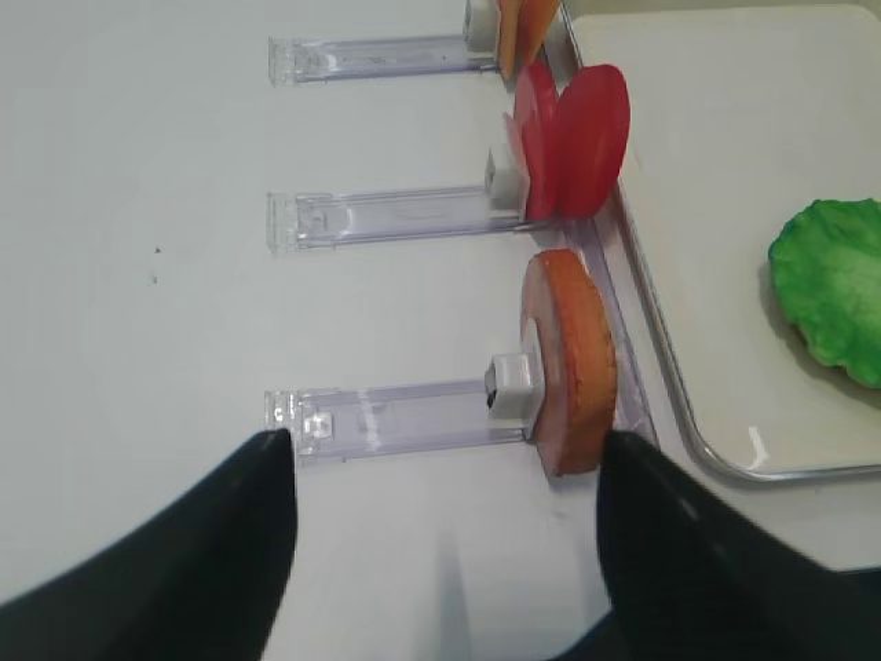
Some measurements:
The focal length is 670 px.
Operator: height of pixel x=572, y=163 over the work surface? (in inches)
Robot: 2.5
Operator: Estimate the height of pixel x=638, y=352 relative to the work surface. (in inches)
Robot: 0.0
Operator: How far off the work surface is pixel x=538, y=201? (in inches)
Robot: 1.6
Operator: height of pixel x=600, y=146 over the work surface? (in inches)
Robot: 3.0
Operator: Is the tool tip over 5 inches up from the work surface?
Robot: yes
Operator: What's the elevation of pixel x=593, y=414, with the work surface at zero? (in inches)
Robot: 3.2
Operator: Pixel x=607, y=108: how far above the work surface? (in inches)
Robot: 3.3
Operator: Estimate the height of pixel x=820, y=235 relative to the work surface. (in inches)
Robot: 0.8
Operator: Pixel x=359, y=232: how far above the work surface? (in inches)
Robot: 0.0
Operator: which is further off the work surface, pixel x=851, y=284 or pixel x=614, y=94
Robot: pixel x=614, y=94
